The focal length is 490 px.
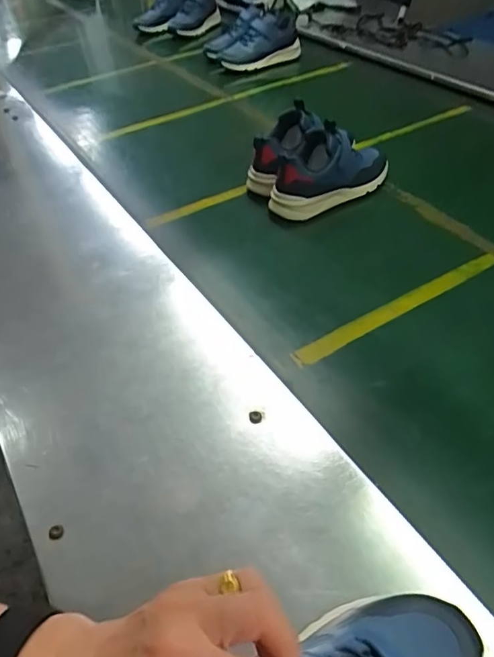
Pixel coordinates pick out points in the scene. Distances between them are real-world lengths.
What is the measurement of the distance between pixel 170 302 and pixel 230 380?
145 millimetres

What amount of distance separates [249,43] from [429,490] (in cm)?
106.6

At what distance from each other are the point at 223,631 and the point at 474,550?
0.29 m

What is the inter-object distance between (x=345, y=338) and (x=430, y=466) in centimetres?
16.8

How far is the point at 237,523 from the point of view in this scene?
1.297 ft

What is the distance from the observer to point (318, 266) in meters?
0.67

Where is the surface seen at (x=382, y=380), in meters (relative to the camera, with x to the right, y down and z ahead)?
(0.146, 0.056, 0.534)

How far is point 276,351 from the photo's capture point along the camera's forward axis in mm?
570

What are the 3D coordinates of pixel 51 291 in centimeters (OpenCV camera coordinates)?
(-25.7, -4.8, 62.9)

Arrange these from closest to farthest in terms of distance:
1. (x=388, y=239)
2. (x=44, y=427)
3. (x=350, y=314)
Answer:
(x=44, y=427), (x=350, y=314), (x=388, y=239)

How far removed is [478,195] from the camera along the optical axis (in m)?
1.01

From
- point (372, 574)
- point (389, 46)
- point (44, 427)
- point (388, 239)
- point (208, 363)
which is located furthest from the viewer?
point (389, 46)

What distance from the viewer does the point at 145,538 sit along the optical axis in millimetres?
386

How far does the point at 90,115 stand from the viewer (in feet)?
3.64

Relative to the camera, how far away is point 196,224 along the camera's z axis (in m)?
0.76

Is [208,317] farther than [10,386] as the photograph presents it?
Yes

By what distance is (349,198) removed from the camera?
756 mm

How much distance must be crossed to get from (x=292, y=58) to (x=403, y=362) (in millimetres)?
951

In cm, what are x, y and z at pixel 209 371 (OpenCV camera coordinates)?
(-4.0, 4.5, 50.7)

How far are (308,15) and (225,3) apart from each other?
0.855 feet

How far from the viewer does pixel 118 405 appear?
19.01 inches

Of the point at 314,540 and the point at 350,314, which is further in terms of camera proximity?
the point at 350,314
